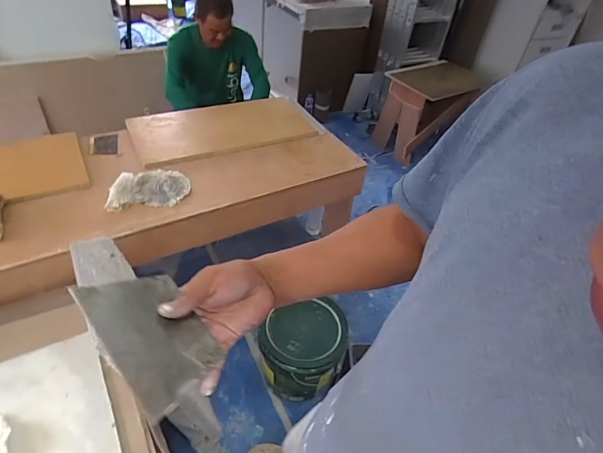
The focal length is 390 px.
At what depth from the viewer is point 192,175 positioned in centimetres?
137.2

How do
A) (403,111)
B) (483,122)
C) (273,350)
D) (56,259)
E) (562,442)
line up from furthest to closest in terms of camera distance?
(403,111) > (273,350) > (56,259) > (483,122) > (562,442)

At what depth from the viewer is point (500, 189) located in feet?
0.868

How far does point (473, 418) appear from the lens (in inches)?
9.72

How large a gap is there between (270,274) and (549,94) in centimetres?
31.9

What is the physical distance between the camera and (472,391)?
252 mm

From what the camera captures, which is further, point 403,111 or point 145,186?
point 403,111

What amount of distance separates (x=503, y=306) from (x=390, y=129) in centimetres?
274.5

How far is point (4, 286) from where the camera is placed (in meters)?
1.032

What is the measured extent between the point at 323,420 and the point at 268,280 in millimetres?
163

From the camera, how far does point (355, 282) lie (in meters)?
0.480

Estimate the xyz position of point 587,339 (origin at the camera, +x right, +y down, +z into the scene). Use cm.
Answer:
(14.3, 5.7, 19.8)

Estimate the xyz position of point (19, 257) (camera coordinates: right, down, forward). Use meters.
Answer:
(-0.789, 0.085, 1.098)

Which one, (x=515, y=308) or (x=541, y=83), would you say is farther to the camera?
(x=541, y=83)

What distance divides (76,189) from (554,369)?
4.518 ft

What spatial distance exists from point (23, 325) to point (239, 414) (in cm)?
75.7

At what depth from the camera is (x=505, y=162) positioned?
270 mm

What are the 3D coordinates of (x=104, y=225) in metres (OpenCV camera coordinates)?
(-0.598, -0.004, 1.194)

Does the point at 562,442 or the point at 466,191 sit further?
the point at 466,191

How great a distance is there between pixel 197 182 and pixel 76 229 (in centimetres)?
39.8

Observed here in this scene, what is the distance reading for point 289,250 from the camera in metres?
0.490

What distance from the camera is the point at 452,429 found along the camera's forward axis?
0.856 ft

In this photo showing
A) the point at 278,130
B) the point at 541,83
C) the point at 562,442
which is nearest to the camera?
the point at 562,442
